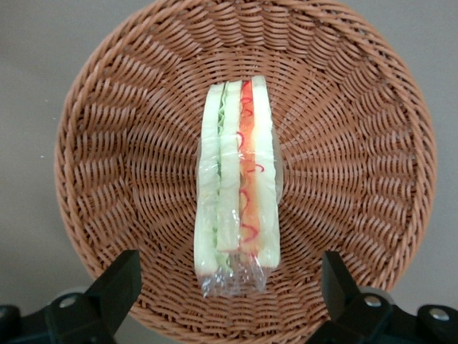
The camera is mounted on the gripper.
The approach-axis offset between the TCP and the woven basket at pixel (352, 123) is 12 centimeters.
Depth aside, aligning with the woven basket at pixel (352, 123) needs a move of 10 centimeters right and 6 centimeters up.
